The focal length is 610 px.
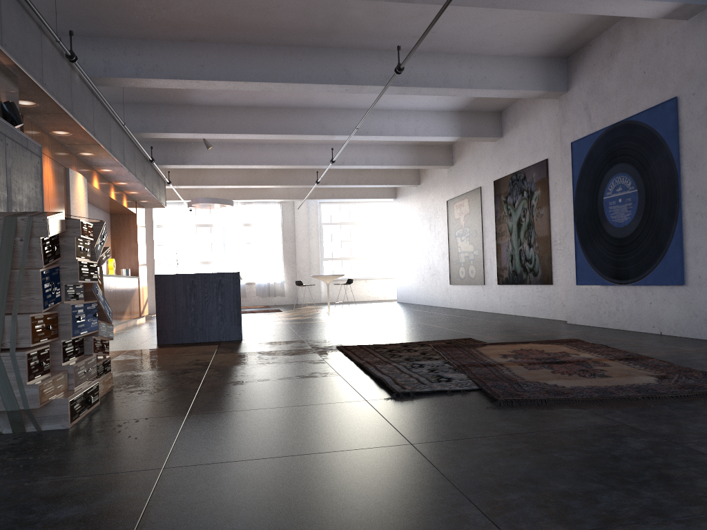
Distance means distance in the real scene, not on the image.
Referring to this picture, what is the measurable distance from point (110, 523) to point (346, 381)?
2737 millimetres

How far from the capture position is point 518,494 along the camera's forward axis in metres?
2.15

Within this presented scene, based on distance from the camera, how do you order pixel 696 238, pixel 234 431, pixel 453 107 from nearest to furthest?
pixel 234 431 < pixel 696 238 < pixel 453 107

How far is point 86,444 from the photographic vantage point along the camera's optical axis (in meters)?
3.07

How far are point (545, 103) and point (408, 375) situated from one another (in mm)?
7072

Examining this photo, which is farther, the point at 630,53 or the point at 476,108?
the point at 476,108

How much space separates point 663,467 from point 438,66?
7.34 m

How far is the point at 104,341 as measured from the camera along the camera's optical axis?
4.66 meters

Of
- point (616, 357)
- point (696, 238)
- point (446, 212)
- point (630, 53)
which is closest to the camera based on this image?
point (616, 357)

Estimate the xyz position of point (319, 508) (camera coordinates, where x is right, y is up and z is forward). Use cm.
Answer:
(-20, -79, 209)

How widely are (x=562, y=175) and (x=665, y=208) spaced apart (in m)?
2.45

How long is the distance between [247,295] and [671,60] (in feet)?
57.2

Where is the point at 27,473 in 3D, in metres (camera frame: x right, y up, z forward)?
(-1.50, -0.84, 2.61)

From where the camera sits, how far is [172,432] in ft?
10.7

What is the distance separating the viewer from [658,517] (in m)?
1.90

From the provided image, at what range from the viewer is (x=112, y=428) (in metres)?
3.42

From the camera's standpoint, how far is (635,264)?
7659 millimetres

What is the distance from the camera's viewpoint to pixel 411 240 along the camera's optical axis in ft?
61.7

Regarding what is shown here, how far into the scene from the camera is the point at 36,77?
5621 millimetres

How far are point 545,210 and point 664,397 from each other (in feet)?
23.1

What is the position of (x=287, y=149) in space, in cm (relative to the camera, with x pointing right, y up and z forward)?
(-211, 295, 1398)

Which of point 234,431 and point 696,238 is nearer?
point 234,431

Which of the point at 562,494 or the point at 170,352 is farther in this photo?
the point at 170,352
